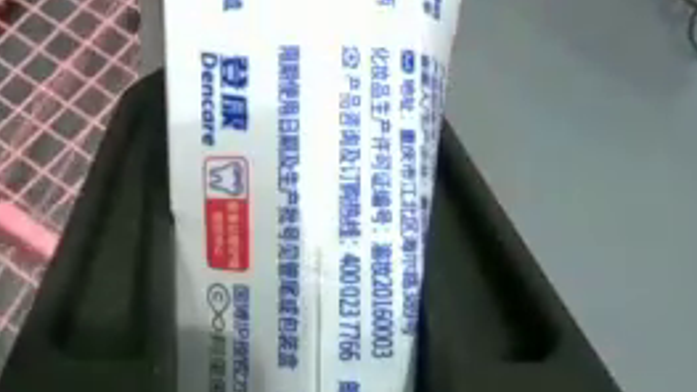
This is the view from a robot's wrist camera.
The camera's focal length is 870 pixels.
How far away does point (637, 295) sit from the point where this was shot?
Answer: 131.5 centimetres
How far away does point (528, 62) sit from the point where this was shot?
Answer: 141.2 centimetres
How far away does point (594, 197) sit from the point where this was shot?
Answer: 135.4 centimetres
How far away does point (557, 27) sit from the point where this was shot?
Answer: 144.8 centimetres
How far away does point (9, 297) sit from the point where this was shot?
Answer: 103.4 centimetres
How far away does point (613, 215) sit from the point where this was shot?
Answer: 135.1 centimetres
